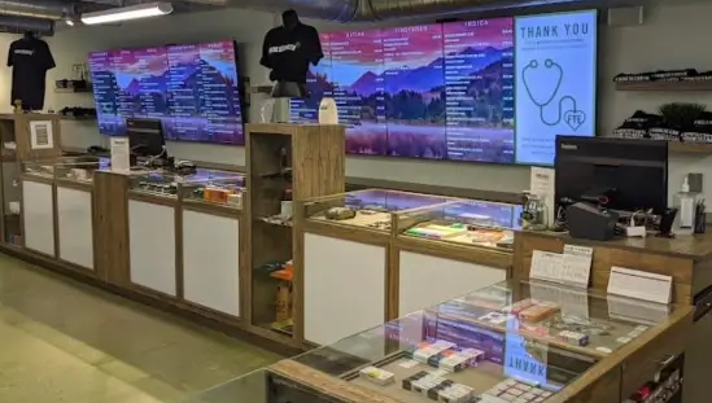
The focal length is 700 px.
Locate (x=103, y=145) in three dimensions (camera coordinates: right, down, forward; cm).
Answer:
(-383, -85, 1057)

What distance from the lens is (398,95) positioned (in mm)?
6939

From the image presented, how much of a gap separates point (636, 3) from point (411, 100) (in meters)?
2.22

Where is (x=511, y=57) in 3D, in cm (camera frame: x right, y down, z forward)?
(135, -125, 604)

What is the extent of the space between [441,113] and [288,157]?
1958 mm

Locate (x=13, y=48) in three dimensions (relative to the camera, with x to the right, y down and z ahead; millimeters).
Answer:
(-4521, -2021, 9190)

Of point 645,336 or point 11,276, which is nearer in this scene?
point 645,336

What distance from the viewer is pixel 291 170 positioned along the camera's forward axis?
5.10m

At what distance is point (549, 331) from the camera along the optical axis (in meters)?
2.58

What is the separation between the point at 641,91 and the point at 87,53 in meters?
8.19

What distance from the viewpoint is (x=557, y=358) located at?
7.69ft

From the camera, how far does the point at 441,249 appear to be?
4033 millimetres

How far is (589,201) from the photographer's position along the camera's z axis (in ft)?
10.7

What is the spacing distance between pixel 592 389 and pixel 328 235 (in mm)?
2647

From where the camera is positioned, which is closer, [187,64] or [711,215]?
[711,215]

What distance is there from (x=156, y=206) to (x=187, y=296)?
83cm

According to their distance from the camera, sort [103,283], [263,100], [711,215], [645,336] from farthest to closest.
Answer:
1. [263,100]
2. [103,283]
3. [711,215]
4. [645,336]

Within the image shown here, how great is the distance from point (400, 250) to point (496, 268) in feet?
2.15

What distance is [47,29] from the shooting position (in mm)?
10125

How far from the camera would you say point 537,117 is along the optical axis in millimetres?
6001

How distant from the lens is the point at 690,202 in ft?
10.5

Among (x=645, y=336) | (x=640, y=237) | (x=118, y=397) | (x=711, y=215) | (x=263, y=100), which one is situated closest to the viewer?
(x=645, y=336)

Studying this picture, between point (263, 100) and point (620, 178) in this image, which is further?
point (263, 100)
